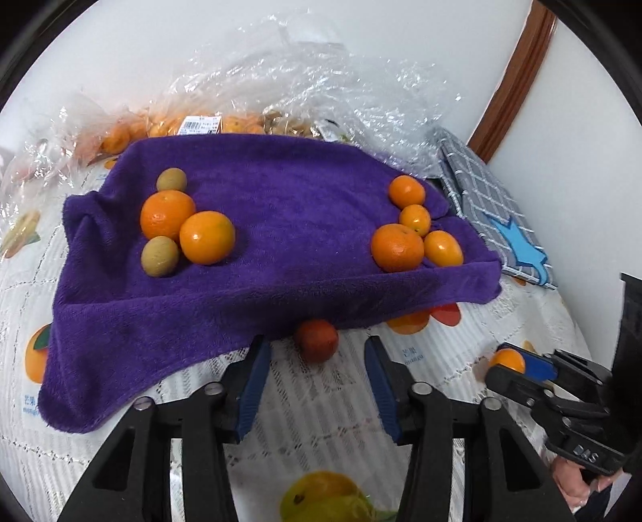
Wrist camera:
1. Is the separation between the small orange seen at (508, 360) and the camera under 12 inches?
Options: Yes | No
Yes
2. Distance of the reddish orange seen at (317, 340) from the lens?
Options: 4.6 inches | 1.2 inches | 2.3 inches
4.6 inches
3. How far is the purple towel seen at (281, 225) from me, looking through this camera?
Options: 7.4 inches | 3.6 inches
7.4 inches
